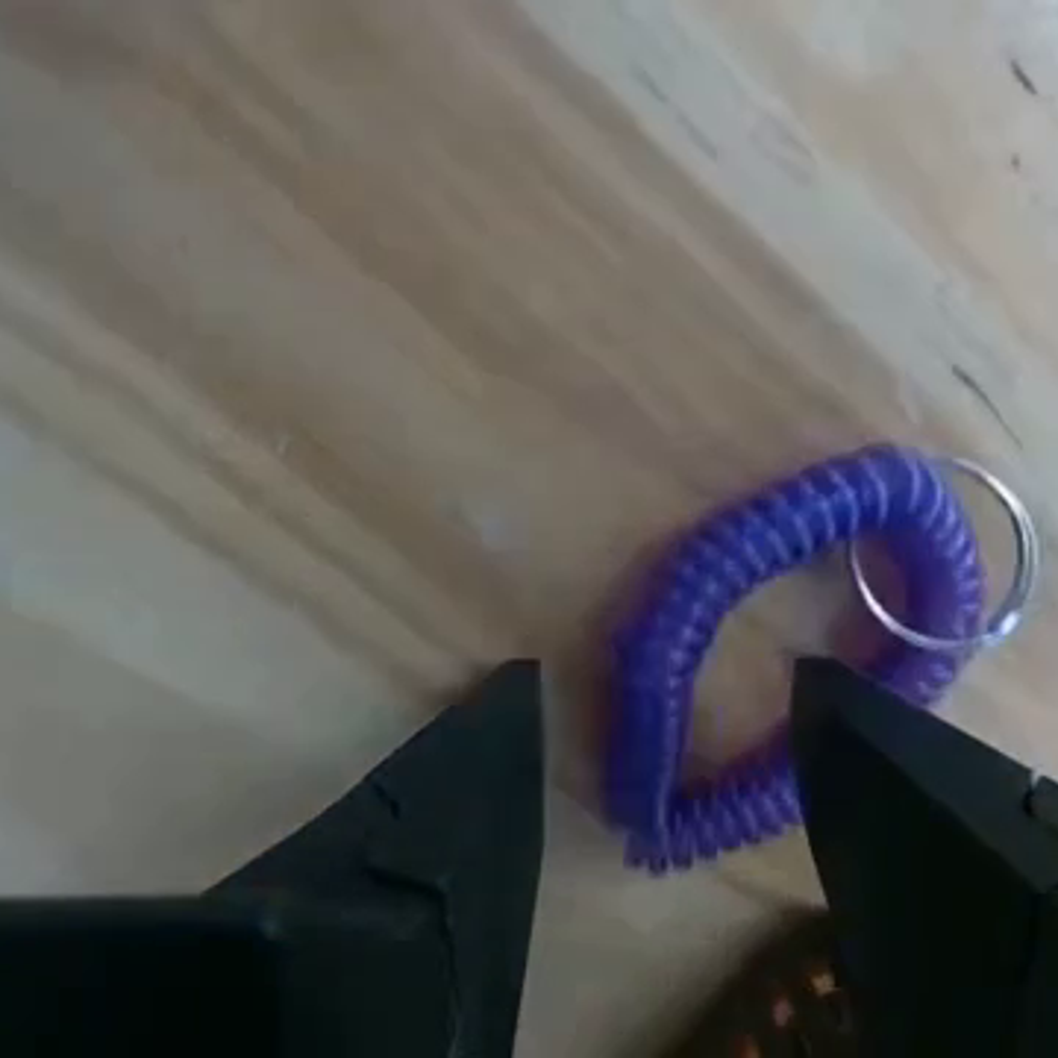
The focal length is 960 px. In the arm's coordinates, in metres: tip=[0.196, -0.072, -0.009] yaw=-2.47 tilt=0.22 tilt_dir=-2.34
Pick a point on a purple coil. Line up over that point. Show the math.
Purple coil: at (874, 495)
Going straight down, the gripper lands at: (677, 674)
Error right in the picture ≈ 0.023 m
Error up in the picture ≈ 0.021 m
Picture right, in the arm's axes = (cos(yaw), sin(yaw)) = (cos(-2.47), sin(-2.47)) = (-0.783, -0.622)
Picture up, in the arm's axes = (-sin(yaw), cos(yaw)) = (0.622, -0.783)
Move = error right * picture right + error up * picture up = 0.023 * (-0.783, -0.622) + 0.021 * (0.622, -0.783) = (-0.005, -0.031) m
New position = tip + move = (0.196, -0.072) + (-0.005, -0.031) = (0.191, -0.103) m
Length of the move = sqrt((-0.005)^2 + (-0.031)^2) = 0.031 m
Already lined up (within 0.02 m)? 0.031 >= 0.02, so no
